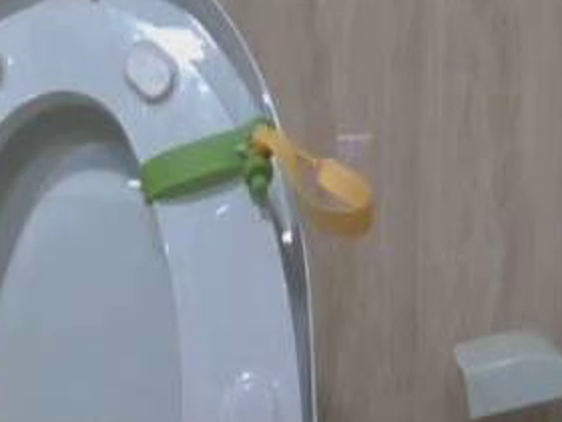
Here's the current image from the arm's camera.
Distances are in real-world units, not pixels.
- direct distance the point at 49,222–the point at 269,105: 18.9cm
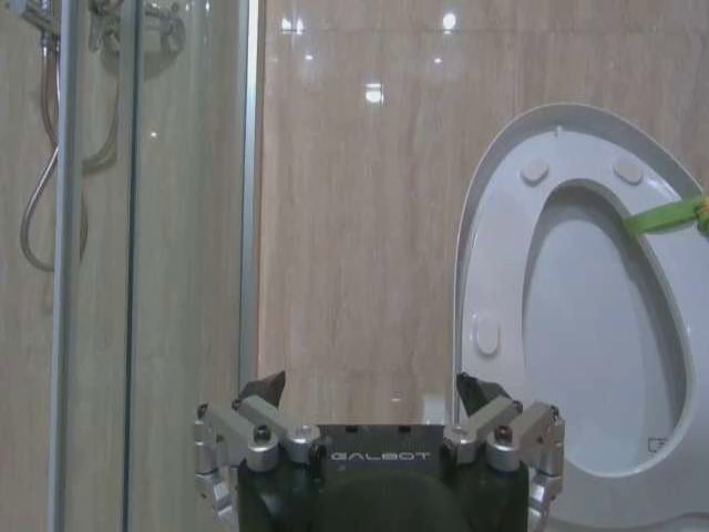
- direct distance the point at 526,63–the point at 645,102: 25.5cm
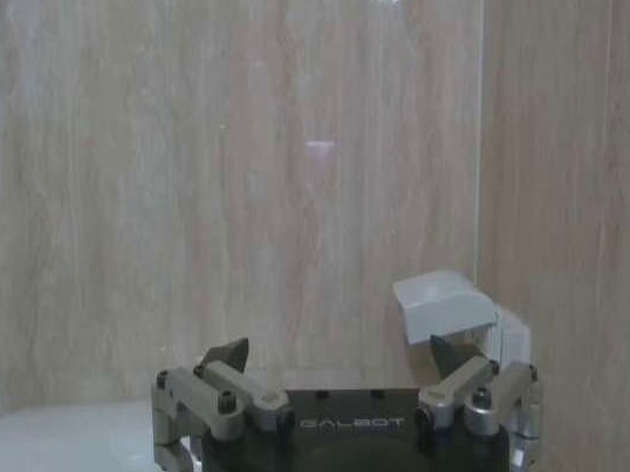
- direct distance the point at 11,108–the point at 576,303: 72.6cm
